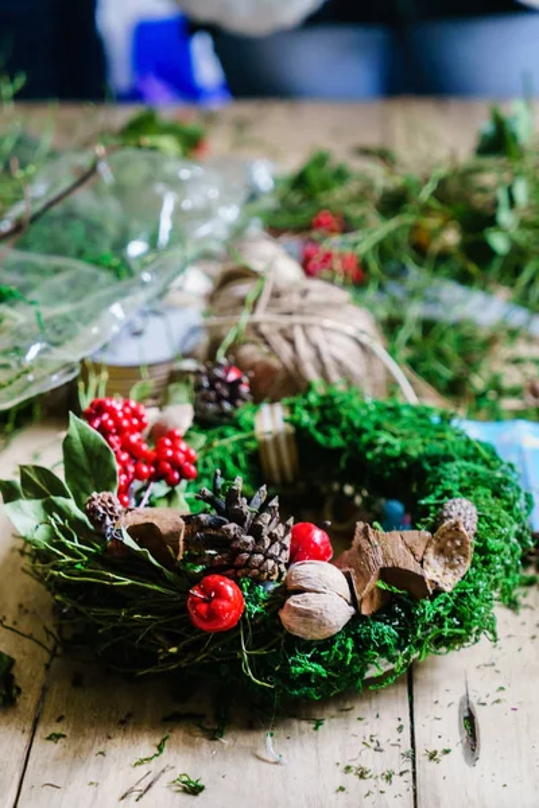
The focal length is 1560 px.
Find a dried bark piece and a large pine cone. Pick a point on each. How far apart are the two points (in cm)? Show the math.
Dried bark piece: at (383, 566), depth ~ 71.8 cm
Large pine cone: at (241, 533), depth ~ 71.7 cm
Difference in the image plane ~ 6.7 cm
Depth difference = 71.8 - 71.7 = 0.1 cm
Straight-line distance = sqrt(difference in the image plane**2 + depth difference**2) = sqrt(6.7**2 + 0.1**2) = 6.7 cm
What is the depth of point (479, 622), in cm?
74.0
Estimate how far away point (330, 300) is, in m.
0.96
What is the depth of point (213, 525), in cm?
71.9
